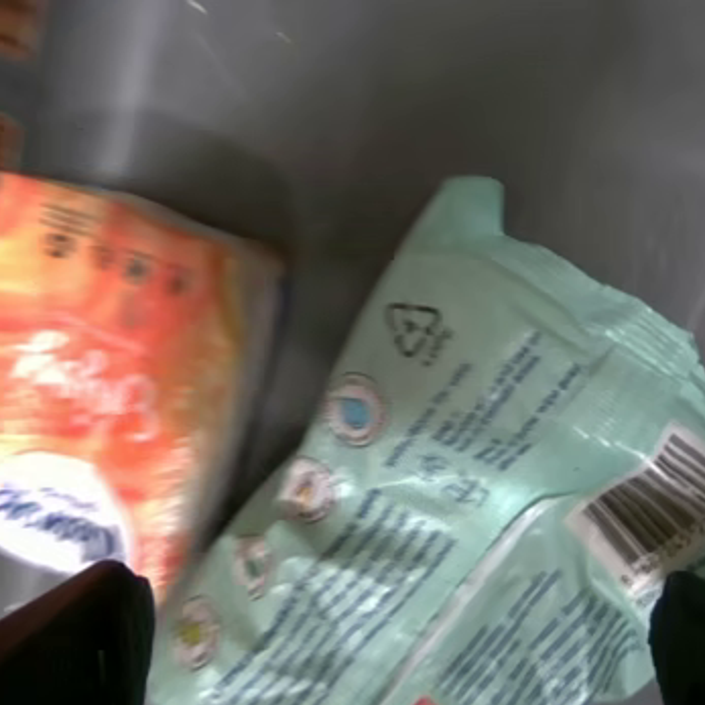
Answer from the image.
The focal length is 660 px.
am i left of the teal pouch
Yes.

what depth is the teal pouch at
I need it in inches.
Roughly 4.2 inches.

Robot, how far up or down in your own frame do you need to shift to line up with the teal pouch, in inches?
Up 0.4 inches.

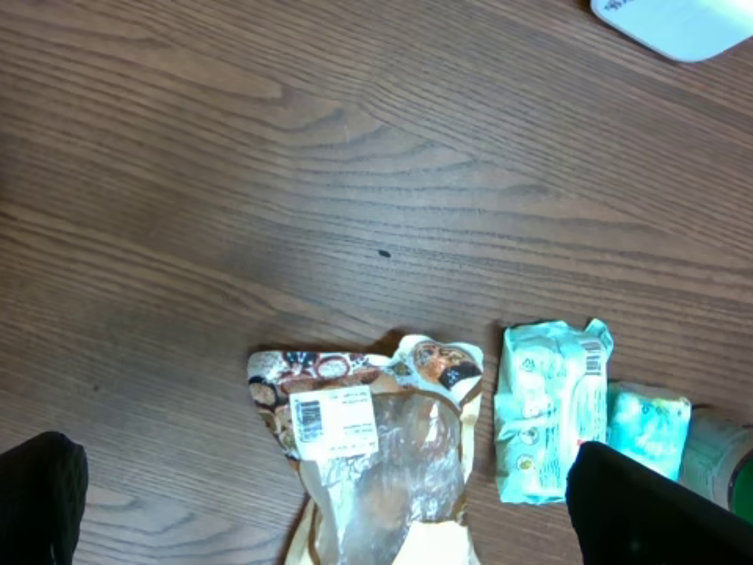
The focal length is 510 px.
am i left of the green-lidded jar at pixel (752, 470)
Yes.

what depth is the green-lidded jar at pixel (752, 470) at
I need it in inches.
Roughly 11.9 inches.

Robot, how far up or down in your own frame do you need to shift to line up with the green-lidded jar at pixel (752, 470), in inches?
Down 6.3 inches.

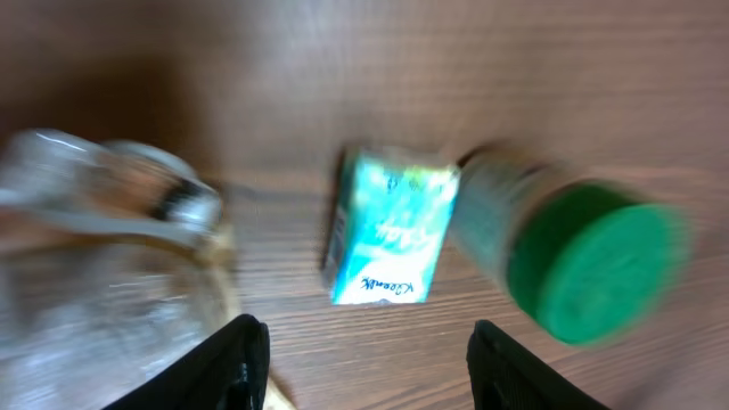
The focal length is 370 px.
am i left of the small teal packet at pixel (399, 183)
Yes.

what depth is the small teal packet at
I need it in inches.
Roughly 6.3 inches.

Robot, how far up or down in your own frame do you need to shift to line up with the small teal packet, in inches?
Up 0.4 inches.

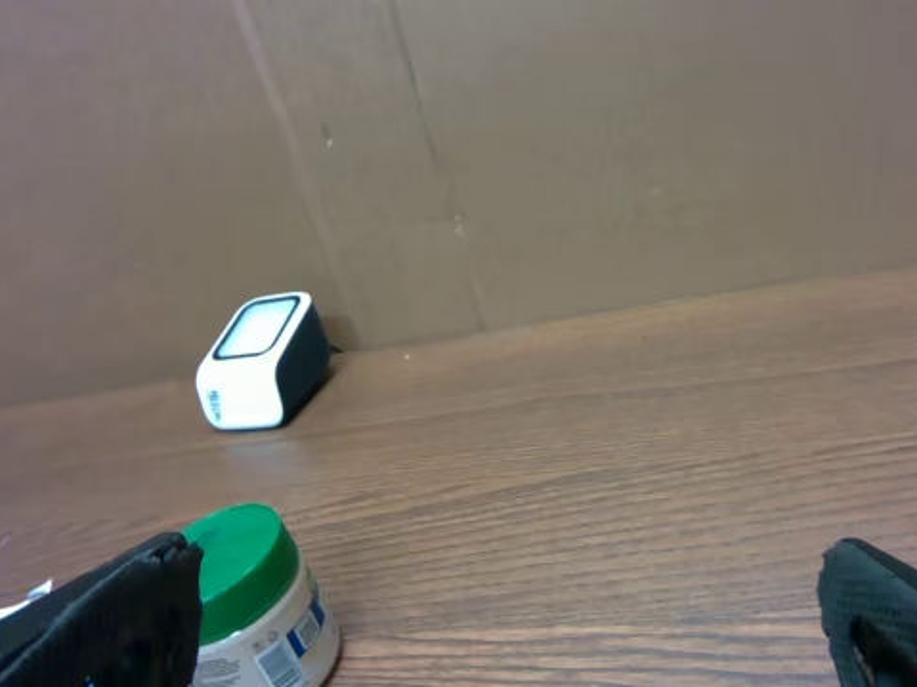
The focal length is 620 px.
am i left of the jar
No.

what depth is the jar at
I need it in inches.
Roughly 10.9 inches.

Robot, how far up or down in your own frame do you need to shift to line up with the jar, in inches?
Down 6.5 inches.

